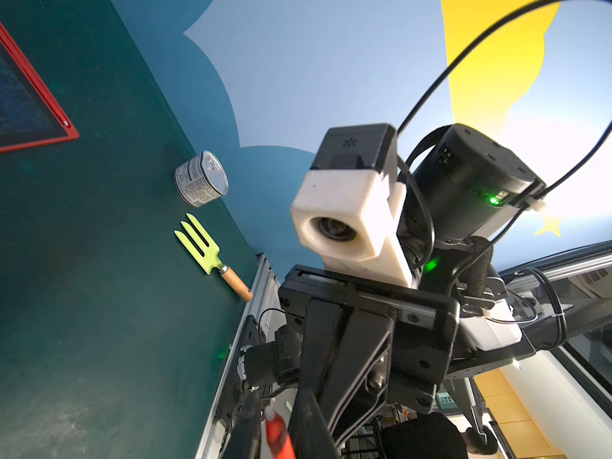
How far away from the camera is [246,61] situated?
498 millimetres

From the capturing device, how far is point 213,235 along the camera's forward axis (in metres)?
0.47

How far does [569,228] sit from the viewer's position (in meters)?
0.61

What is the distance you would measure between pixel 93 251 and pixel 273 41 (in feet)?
1.46

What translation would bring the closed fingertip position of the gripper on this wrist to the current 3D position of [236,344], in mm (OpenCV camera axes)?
(-112, 130, 332)

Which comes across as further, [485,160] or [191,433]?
[191,433]

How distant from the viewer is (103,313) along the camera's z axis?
0.23m

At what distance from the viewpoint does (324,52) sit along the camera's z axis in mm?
486

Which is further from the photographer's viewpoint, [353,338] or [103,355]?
[103,355]

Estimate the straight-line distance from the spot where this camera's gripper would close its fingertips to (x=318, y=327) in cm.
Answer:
5.2

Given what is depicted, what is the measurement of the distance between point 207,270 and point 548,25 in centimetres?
63.8

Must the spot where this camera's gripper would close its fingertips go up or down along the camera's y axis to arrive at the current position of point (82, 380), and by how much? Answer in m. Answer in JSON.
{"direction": "down", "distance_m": 0.065}

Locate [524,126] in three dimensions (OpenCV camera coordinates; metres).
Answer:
(0.391, -0.172, 0.518)

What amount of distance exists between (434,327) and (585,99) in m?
0.58

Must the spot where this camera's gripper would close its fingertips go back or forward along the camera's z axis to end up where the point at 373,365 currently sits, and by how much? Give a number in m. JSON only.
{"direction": "forward", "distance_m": 0.043}

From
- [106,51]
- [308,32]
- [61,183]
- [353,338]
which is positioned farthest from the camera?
[308,32]

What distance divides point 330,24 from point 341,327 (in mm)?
496

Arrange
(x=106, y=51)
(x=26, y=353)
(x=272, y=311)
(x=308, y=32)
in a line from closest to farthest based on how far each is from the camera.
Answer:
1. (x=26, y=353)
2. (x=106, y=51)
3. (x=308, y=32)
4. (x=272, y=311)

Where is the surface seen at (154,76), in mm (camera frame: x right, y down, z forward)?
(-287, -269, 476)

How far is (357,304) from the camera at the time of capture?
0.473 ft

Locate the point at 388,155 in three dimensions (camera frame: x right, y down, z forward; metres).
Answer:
(0.034, -0.028, 0.114)

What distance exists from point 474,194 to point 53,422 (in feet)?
1.12

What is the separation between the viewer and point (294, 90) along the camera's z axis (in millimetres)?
519

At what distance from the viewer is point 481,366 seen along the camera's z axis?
39.0 cm

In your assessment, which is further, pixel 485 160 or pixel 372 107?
pixel 372 107

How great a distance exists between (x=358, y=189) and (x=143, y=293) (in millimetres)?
294

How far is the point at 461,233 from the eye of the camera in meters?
0.19
